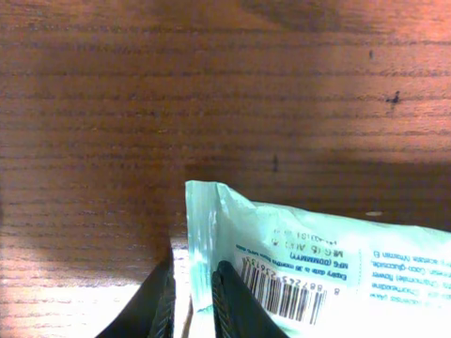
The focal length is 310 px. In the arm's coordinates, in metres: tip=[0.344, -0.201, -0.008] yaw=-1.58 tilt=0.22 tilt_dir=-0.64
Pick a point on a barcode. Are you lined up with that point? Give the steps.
Barcode: at (294, 299)
Going straight down, the gripper lands at: (187, 277)
Error right in the image: about 0.030 m
Error up in the image: about -0.002 m
Image right, in the arm's axes = (cos(yaw), sin(yaw)) = (cos(-1.58), sin(-1.58)) = (-0.009, -1.000)
Image up, in the arm's axes = (-sin(yaw), cos(yaw)) = (1.000, -0.009)
Move = error right * image right + error up * image up = 0.030 * (-0.009, -1.000) + (-0.002) * (1.000, -0.009) = (-0.002, -0.030) m
Goal = tip + move = (0.344, -0.201) + (-0.002, -0.030) = (0.342, -0.231) m
Length of the move = sqrt((-0.002)^2 + (-0.030)^2) = 0.030 m
Lined up (within 0.02 m)? 0.030 >= 0.02, so no
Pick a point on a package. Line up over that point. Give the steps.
Package: at (349, 277)
Going straight down, the gripper lands at: (187, 277)
Error right in the image: about 0.045 m
Error up in the image: about 0.005 m
Image right, in the arm's axes = (cos(yaw), sin(yaw)) = (cos(-1.58), sin(-1.58)) = (-0.009, -1.000)
Image up, in the arm's axes = (-sin(yaw), cos(yaw)) = (1.000, -0.009)
Move = error right * image right + error up * image up = 0.045 * (-0.009, -1.000) + 0.005 * (1.000, -0.009) = (0.005, -0.045) m
Goal = tip + move = (0.344, -0.201) + (0.005, -0.045) = (0.349, -0.246) m
Length of the move = sqrt(0.005^2 + (-0.045)^2) = 0.045 m
Lined up already (within 0.02 m)? 0.045 >= 0.02, so no
